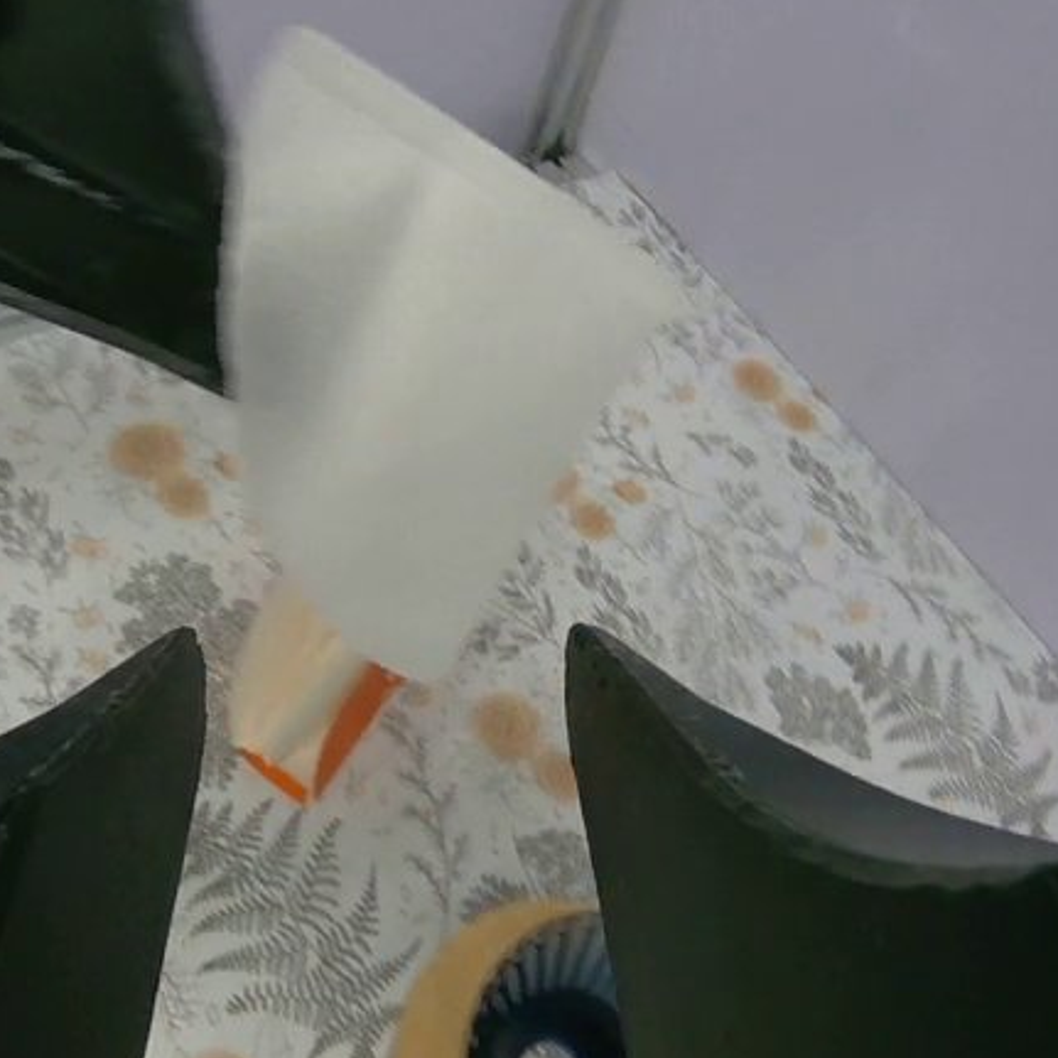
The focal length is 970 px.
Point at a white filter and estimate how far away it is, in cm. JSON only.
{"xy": [438, 322], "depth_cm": 19.6}
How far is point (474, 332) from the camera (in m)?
0.20
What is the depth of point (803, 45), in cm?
63.5
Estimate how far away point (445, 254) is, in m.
0.19
